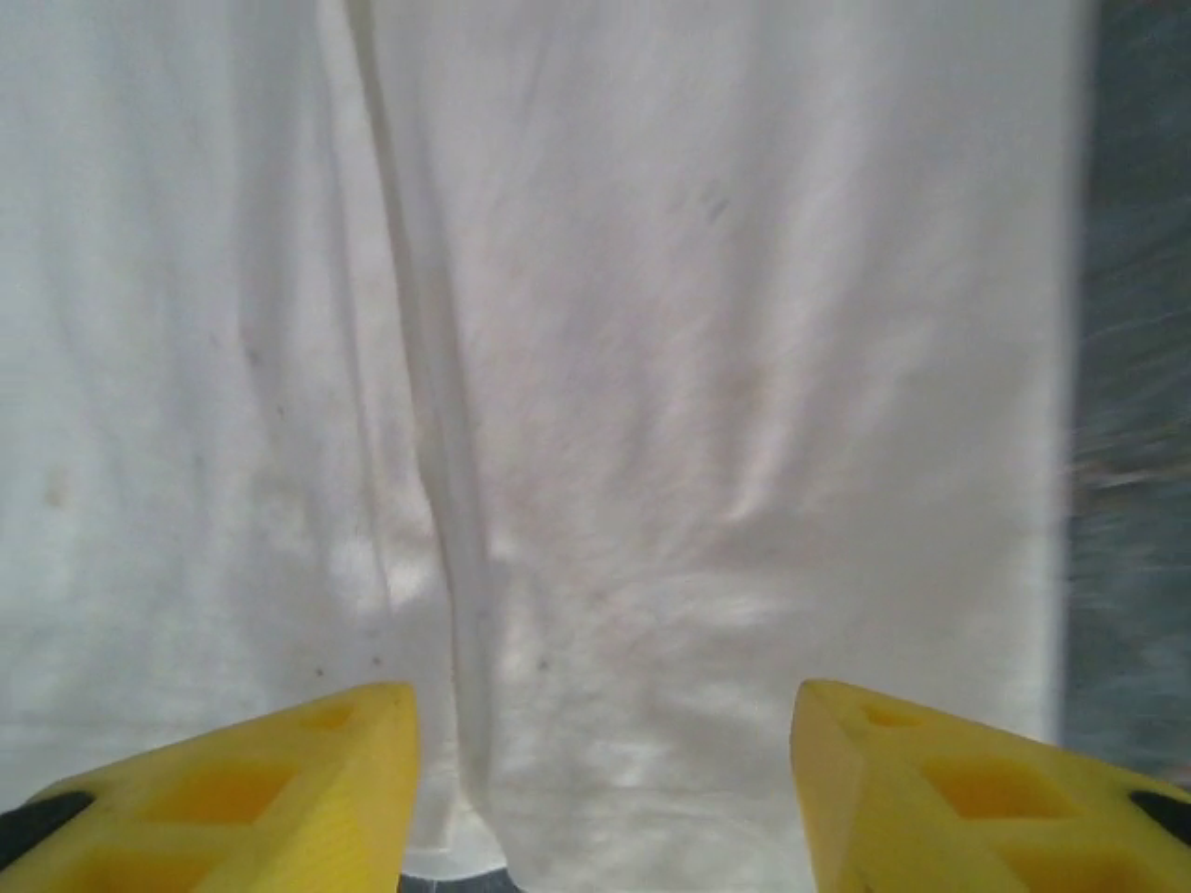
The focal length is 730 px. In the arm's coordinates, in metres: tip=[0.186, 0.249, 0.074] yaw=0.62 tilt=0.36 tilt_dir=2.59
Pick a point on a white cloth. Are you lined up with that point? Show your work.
White cloth: pixel (572, 367)
Going straight down, the gripper lands at: (647, 569)
Offset right in the image ~ -0.017 m
Offset up in the image ~ 0.044 m
Image right, in the arm's axes = (cos(yaw), sin(yaw)) = (cos(0.62), sin(0.62)) = (0.814, 0.581)
Image up, in the arm's axes = (-sin(yaw), cos(yaw)) = (-0.581, 0.814)
Move = offset right * image right + offset up * image up = -0.017 * (0.814, 0.581) + 0.044 * (-0.581, 0.814) = (-0.039, 0.026) m
Goal = tip + move = (0.186, 0.249) + (-0.039, 0.026) = (0.147, 0.275) m
Distance to move = sqrt((-0.039)**2 + 0.026**2) = 0.047 m
Lined up (within 0.02 m)? 0.047 >= 0.02, so no
